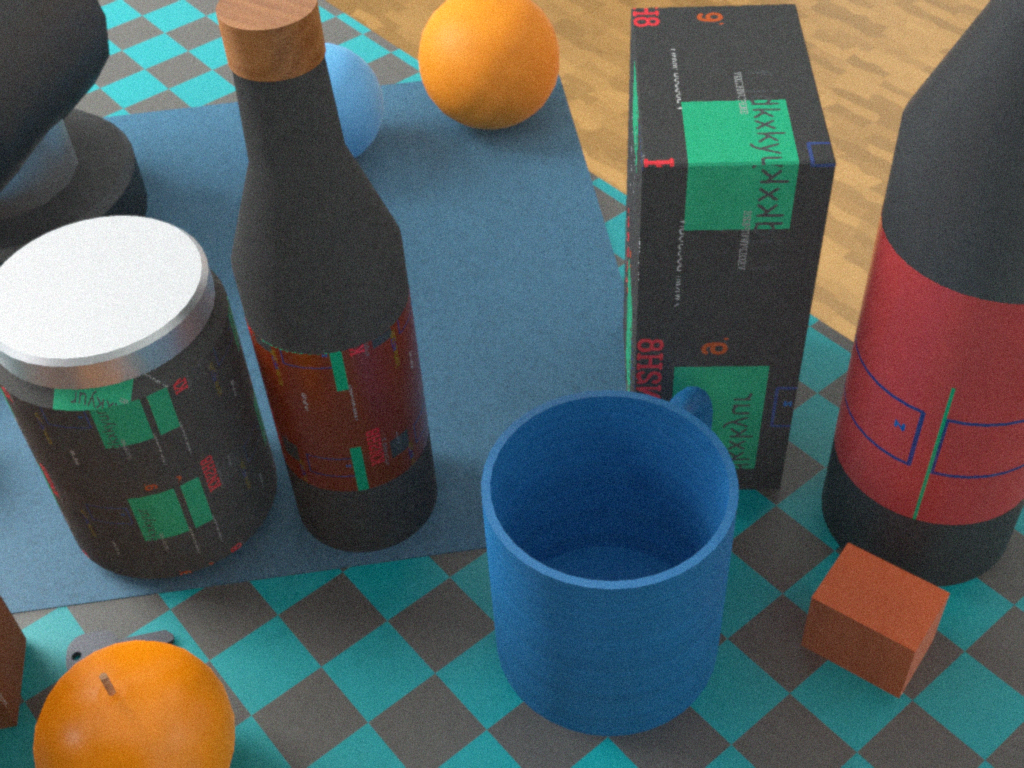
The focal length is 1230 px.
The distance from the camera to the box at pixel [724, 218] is 420 mm.
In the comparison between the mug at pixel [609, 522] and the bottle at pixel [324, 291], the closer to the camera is the bottle.
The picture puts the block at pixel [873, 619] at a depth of 440 mm.
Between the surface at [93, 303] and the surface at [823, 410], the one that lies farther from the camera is the surface at [823, 410].
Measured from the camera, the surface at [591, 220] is 655 mm away.
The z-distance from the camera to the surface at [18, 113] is 572 mm.
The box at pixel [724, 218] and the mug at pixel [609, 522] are 137 mm apart.
